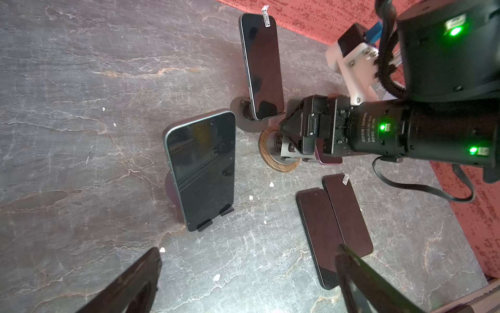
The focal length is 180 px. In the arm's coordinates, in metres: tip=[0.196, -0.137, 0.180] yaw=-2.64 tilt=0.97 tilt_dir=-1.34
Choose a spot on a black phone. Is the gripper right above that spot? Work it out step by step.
Black phone: pixel (259, 35)
Spot straight below the gripper: (200, 251)
Error right in the picture ≈ 0.044 m
Error up in the picture ≈ 0.280 m
Picture right, in the arm's axes = (cos(yaw), sin(yaw)) = (cos(-2.64), sin(-2.64)) = (-0.877, -0.481)
Picture up, in the arm's axes = (-sin(yaw), cos(yaw)) = (0.481, -0.877)
Move = error right × picture right + error up × picture up = 0.044 × (-0.877, -0.481) + 0.280 × (0.481, -0.877) = (0.096, -0.267) m
Target = tip + move = (0.196, -0.137) + (0.096, -0.267) = (0.292, -0.404) m
Distance to move = √(0.096² + (-0.267)²) = 0.284 m
Lined up (within 0.02 m)? 0.284 ≥ 0.02, so no
